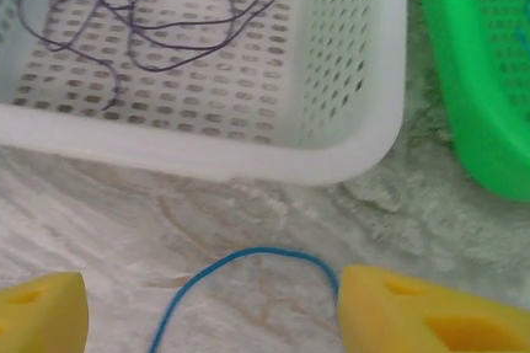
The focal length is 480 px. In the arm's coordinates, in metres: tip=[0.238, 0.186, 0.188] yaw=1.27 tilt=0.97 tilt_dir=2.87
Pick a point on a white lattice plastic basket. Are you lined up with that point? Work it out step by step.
White lattice plastic basket: pixel (182, 153)
Where the gripper would land if it went straight down: (230, 351)
Error right in the picture ≈ -0.014 m
Error up in the picture ≈ 0.061 m
Picture right, in the arm's axes = (cos(yaw), sin(yaw)) = (cos(1.27), sin(1.27)) = (0.296, 0.955)
Picture up, in the arm's axes = (-sin(yaw), cos(yaw)) = (-0.955, 0.296)
Move = error right · picture right + error up · picture up = -0.014 · (0.296, 0.955) + 0.061 · (-0.955, 0.296) = (-0.062, 0.005) m
Target = tip + move = (0.238, 0.186) + (-0.062, 0.005) = (0.176, 0.191) m
Distance to move = √((-0.062)² + 0.005²) = 0.062 m
Lined up (within 0.02 m)? 0.062 ≥ 0.02, so no
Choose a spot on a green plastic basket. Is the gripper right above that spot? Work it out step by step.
Green plastic basket: pixel (476, 123)
Where the gripper would land if it went straight down: (230, 351)
Error right in the picture ≈ 0.109 m
Error up in the picture ≈ 0.078 m
Picture right, in the arm's axes = (cos(yaw), sin(yaw)) = (cos(1.27), sin(1.27)) = (0.296, 0.955)
Picture up, in the arm's axes = (-sin(yaw), cos(yaw)) = (-0.955, 0.296)
Move = error right · picture right + error up · picture up = 0.109 · (0.296, 0.955) + 0.078 · (-0.955, 0.296) = (-0.042, 0.127) m
Target = tip + move = (0.238, 0.186) + (-0.042, 0.127) = (0.196, 0.313) m
Distance to move = √((-0.042)² + 0.127²) = 0.134 m
Lined up (within 0.02 m)? 0.134 ≥ 0.02, so no
